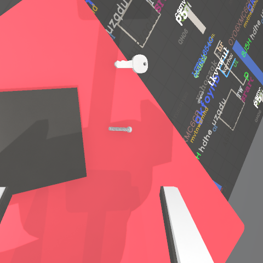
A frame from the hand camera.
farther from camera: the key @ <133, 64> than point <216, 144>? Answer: no
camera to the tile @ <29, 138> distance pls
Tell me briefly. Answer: The range from the camera to the tile @ <29, 138> is 0.196 metres.
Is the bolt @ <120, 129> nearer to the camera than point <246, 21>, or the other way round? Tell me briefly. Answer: Of point <246, 21> and the bolt @ <120, 129>, nearest the camera position is the bolt @ <120, 129>.
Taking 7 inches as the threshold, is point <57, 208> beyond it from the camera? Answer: yes
